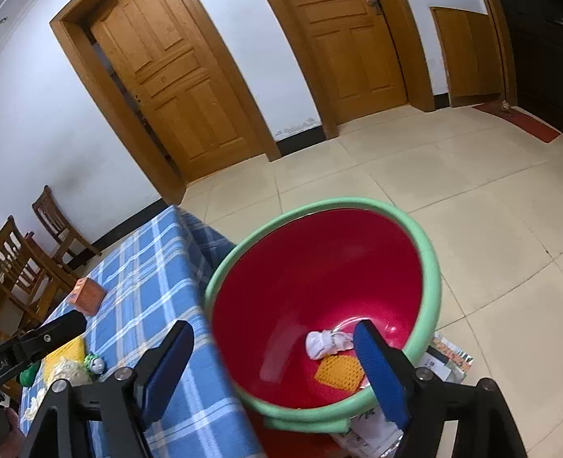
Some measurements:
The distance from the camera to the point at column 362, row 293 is 0.383 m.
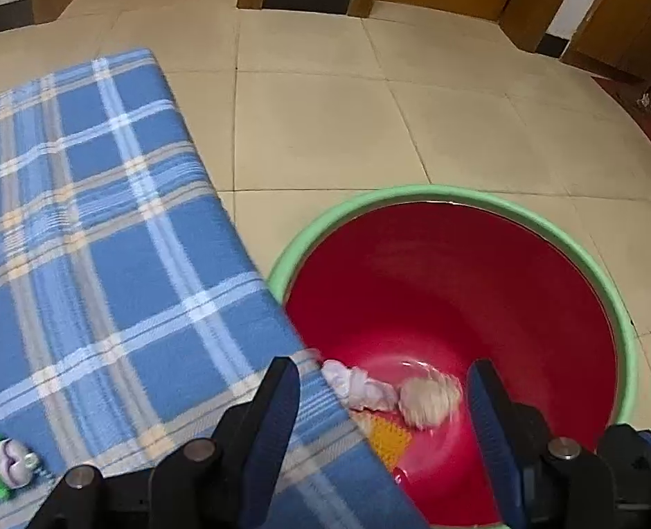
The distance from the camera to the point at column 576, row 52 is 1.747 m.
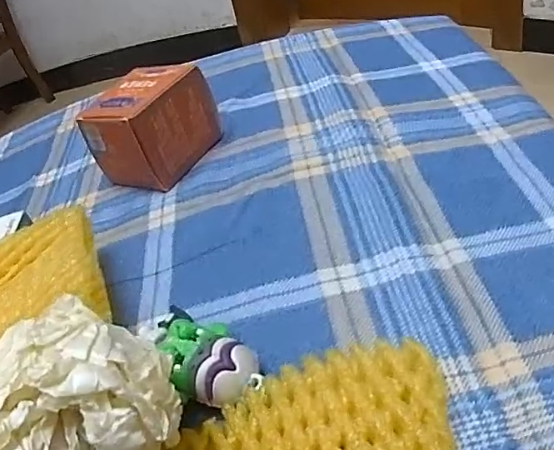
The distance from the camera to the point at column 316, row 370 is 0.126 m.
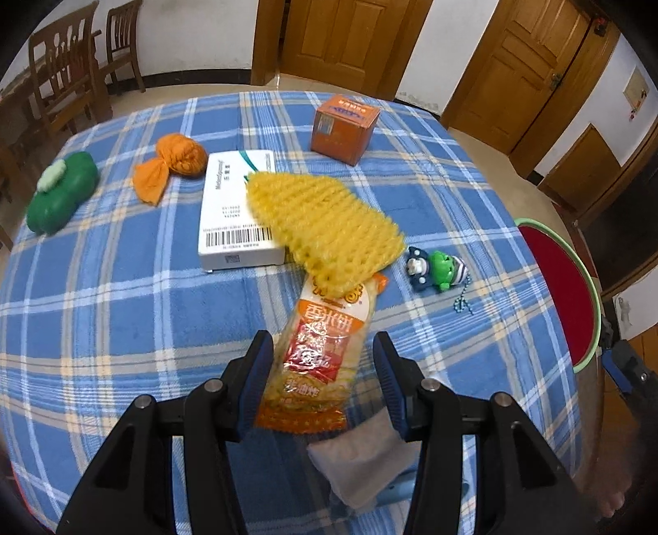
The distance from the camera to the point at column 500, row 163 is 1.540 m.
